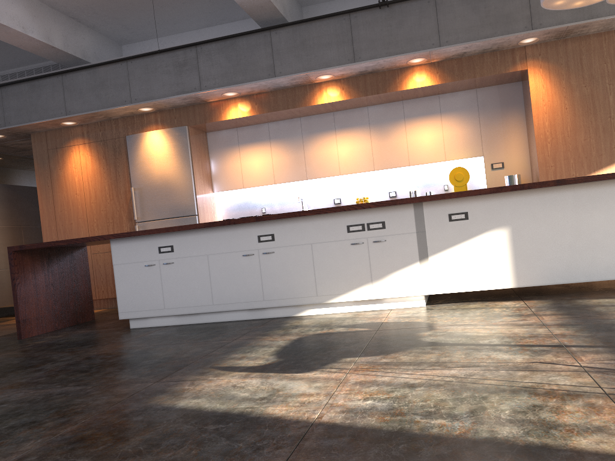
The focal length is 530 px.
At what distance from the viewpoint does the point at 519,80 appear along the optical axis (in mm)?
6825

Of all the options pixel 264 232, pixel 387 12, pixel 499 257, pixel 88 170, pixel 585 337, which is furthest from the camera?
pixel 88 170

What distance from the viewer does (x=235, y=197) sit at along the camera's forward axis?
809 cm

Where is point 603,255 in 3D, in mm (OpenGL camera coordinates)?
(2216, -108, -4306)

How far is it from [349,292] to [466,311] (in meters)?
1.08

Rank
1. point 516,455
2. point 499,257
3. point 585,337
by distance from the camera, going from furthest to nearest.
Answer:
1. point 499,257
2. point 585,337
3. point 516,455

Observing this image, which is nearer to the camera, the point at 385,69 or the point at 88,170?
the point at 385,69

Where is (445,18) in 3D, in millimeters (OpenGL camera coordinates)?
(1320, 2558, -6075)

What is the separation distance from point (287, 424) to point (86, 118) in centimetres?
673

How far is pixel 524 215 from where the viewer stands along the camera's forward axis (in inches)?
175

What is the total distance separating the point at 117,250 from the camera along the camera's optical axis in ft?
17.4

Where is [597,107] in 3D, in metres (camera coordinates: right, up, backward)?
(3.12, 1.57, -6.19)

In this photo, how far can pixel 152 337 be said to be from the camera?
4654 millimetres

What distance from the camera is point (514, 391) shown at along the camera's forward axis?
2.16 meters

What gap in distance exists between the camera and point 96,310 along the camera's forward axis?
7.83 meters

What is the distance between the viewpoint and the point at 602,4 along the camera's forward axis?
5.71 metres

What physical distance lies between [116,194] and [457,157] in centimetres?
484

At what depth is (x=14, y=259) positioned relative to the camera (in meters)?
5.46

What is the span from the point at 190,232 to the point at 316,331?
5.92ft

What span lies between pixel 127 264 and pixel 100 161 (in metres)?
3.08

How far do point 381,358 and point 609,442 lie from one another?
147 cm

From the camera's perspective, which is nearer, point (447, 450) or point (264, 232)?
point (447, 450)
